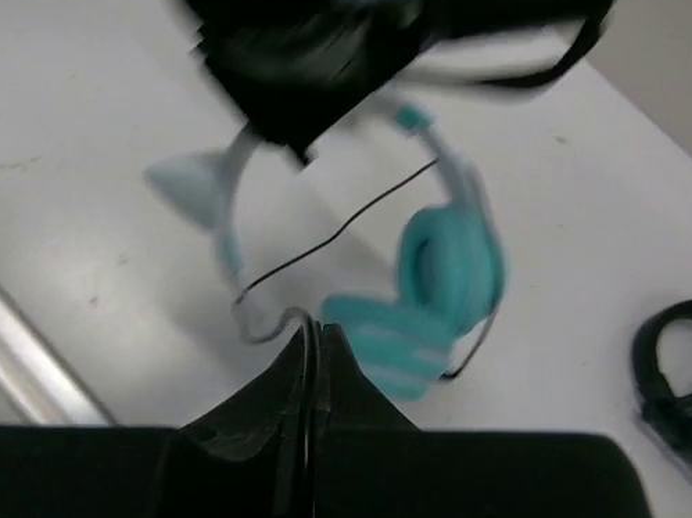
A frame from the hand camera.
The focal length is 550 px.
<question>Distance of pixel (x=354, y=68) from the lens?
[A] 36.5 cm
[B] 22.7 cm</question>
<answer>B</answer>
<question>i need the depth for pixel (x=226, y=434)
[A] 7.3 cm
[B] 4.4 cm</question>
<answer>A</answer>
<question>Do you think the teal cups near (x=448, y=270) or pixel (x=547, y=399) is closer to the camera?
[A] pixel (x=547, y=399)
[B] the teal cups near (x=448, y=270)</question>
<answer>B</answer>
